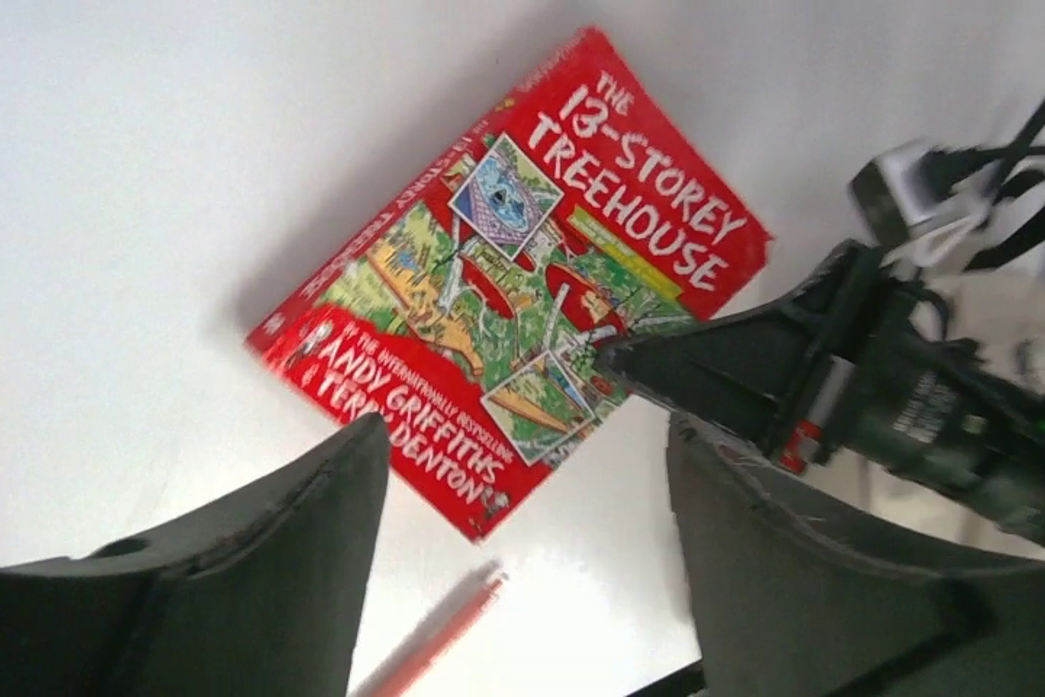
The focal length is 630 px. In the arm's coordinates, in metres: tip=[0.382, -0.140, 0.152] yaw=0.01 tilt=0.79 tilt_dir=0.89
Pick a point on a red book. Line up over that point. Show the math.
Red book: pixel (569, 238)
Where the gripper would land: (359, 316)
Gap right in the picture ≈ 0.091 m
Gap up in the picture ≈ 0.026 m
Picture right, in the arm's axes = (cos(yaw), sin(yaw)) = (cos(0.01), sin(0.01)) = (1.000, 0.010)
Picture up, in the arm's axes = (-sin(yaw), cos(yaw)) = (-0.010, 1.000)
Move = gap right × picture right + gap up × picture up = 0.091 × (1.000, 0.010) + 0.026 × (-0.010, 1.000) = (0.091, 0.027) m
Target = tip + move = (0.382, -0.140) + (0.091, 0.027) = (0.473, -0.113) m
Length of the move = √(0.091² + 0.027²) = 0.095 m
Lined up already (within 0.02 m)? 0.095 ≥ 0.02, so no
